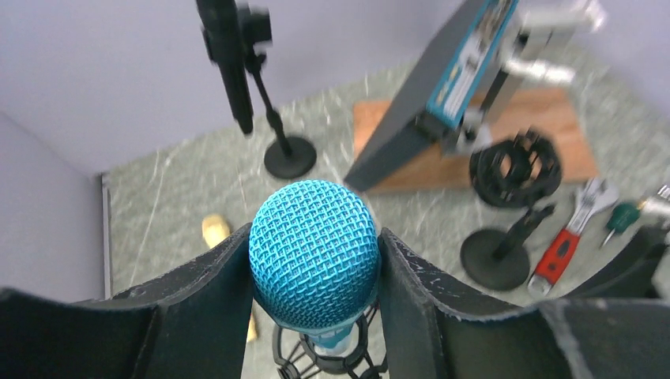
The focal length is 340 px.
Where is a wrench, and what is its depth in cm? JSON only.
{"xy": [596, 197], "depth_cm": 58.6}
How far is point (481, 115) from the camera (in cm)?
61.1
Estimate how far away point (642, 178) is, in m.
0.607
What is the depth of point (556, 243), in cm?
55.8
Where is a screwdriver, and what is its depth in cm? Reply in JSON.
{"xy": [624, 217], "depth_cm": 55.4}
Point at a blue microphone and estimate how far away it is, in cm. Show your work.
Position in the image: (314, 260)
Edges: (276, 322), (354, 193)
Size in the image = √((354 - 276)² + (322 - 193)²) = 151 px
Physical size ≈ 5.6 cm
Depth = focal length · physical size / size in the image = 340 · 5.6 / 151 = 12.6 cm
